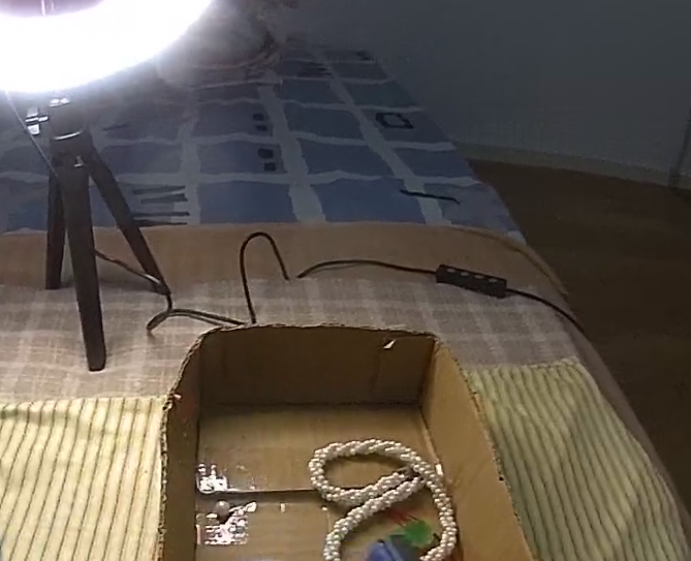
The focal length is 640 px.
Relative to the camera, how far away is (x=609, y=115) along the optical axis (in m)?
1.903

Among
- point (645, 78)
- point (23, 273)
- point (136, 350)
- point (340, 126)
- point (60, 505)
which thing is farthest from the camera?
point (645, 78)

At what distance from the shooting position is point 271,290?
1.861ft

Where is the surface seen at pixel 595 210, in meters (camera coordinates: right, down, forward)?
(0.730, -0.215, 1.734)

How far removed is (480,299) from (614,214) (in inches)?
52.39

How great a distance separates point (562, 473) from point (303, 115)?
81.2 cm

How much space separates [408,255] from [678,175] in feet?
5.982

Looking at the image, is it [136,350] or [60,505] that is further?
[136,350]

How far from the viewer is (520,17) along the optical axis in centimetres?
170.5

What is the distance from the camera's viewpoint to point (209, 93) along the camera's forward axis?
45.07 inches

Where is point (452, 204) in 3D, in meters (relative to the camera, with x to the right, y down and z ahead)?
(0.141, -0.099, 0.811)

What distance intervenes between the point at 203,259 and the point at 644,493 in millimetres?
440

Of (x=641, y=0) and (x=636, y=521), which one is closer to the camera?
(x=636, y=521)

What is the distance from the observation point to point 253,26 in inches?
44.75

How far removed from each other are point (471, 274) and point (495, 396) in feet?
0.558

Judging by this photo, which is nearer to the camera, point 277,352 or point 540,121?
point 277,352

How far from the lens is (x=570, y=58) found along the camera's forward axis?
70.53 inches

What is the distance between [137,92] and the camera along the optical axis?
1137 mm

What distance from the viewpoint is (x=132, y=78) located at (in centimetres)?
113.6

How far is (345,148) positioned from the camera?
0.951 m

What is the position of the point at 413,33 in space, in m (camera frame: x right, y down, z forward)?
(0.220, -0.685, 1.687)

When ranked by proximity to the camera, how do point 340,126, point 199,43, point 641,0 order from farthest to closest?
1. point 641,0
2. point 199,43
3. point 340,126

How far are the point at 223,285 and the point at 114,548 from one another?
28.8cm
